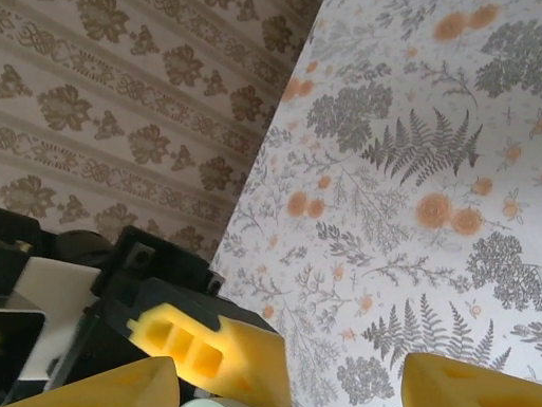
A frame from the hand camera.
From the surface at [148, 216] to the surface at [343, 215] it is 0.36 m.
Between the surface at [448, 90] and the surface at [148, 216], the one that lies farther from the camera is the surface at [148, 216].
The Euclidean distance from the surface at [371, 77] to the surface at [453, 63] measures 0.12 m.
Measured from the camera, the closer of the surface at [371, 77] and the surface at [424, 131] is the surface at [424, 131].
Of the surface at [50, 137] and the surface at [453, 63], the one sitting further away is the surface at [50, 137].
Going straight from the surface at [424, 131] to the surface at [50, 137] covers 0.52 m.
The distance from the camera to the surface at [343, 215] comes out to 0.55 m.
